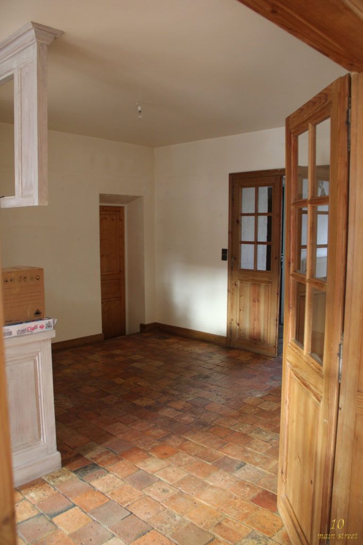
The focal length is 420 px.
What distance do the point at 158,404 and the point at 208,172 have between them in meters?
3.53

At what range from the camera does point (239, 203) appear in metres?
5.89

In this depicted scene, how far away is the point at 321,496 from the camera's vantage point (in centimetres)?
184

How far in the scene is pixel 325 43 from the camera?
143 centimetres

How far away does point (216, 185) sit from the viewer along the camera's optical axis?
610 cm

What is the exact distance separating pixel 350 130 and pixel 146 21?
1.58 meters

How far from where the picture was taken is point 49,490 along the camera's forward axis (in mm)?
2797

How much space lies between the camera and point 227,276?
610cm

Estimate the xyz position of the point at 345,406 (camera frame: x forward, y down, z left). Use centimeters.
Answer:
(173, 56, -68)

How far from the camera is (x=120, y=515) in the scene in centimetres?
255

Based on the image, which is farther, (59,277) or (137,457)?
(59,277)

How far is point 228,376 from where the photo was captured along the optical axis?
4949 millimetres

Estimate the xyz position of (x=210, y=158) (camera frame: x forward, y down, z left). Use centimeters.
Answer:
(614, -169, -43)

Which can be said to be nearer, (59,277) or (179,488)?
(179,488)

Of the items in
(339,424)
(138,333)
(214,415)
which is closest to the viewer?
(339,424)

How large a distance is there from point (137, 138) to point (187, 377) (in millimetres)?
3488

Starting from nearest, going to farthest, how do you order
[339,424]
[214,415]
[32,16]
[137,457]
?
1. [339,424]
2. [32,16]
3. [137,457]
4. [214,415]

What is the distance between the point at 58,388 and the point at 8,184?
8.45 feet

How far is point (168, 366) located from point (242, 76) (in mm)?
3419

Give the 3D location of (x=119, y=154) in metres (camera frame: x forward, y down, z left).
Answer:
(6.38, -1.81, 0.95)

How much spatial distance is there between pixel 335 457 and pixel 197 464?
1.57 m

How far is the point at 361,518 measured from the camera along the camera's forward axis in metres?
1.72
